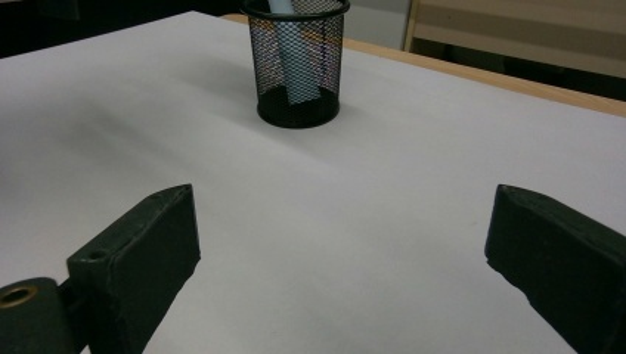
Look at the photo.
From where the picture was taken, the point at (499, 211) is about 8.4 centimetres away.
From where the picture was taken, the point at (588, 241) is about 6.3 centimetres away.
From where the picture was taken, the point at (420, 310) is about 16.7 centimetres away.
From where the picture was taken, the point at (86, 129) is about 30.2 centimetres away.
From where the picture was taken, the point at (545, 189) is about 23.5 centimetres away.
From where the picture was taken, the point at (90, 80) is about 38.3 centimetres away.
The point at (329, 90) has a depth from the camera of 28.9 centimetres.
